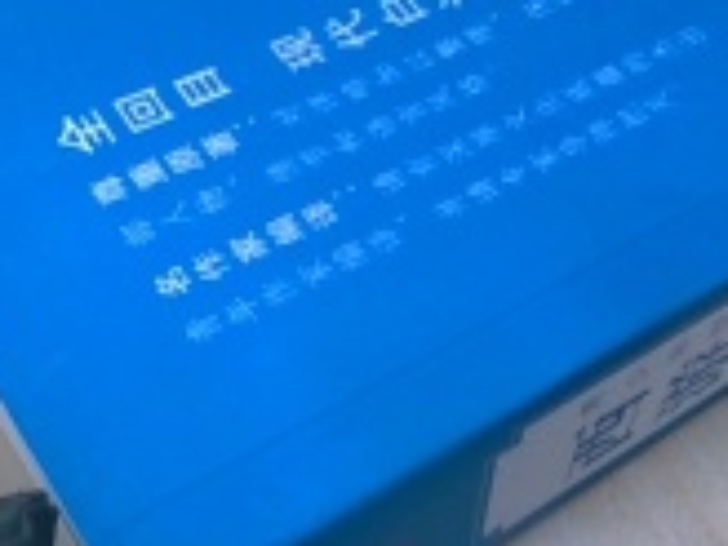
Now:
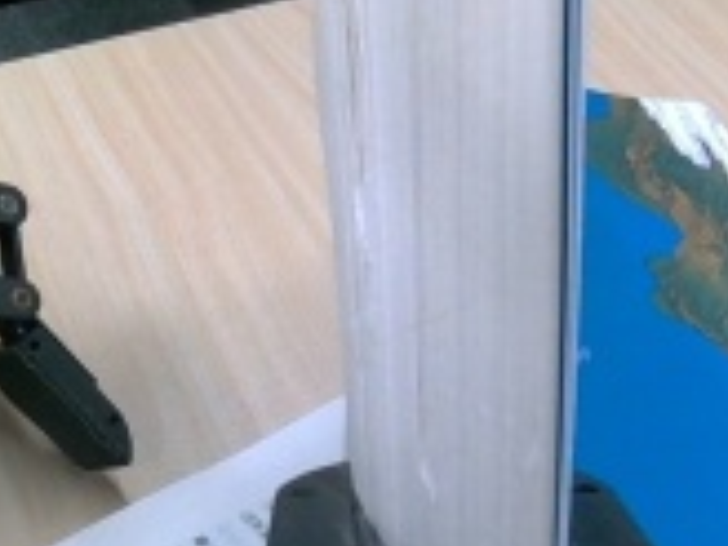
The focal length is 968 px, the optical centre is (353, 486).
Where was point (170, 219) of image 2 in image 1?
out of view
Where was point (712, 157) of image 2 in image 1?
out of view
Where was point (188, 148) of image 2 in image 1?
out of view
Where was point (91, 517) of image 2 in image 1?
out of view
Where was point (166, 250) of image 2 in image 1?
out of view
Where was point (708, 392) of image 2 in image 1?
out of view
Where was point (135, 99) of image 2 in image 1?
out of view
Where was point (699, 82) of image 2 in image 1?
out of view
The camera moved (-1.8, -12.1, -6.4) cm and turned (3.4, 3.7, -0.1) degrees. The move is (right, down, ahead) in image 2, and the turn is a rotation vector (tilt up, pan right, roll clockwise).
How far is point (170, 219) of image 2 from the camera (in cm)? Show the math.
Match in image 1: out of view, so can't triangulate
Depth ≈ 31.1 cm
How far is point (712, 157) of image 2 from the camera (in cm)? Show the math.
Match in image 1: out of view, so can't triangulate
Depth ≈ 34.0 cm
